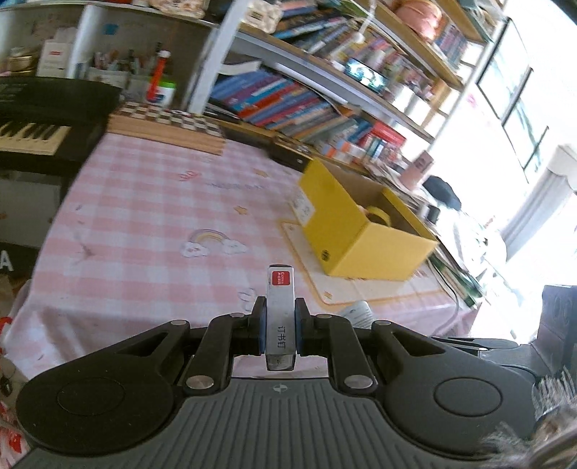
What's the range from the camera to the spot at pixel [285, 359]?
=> roughly 4.2 inches
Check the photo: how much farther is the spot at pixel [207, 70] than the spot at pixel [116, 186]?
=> roughly 8.4 inches
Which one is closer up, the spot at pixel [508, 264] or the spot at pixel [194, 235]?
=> the spot at pixel [194, 235]
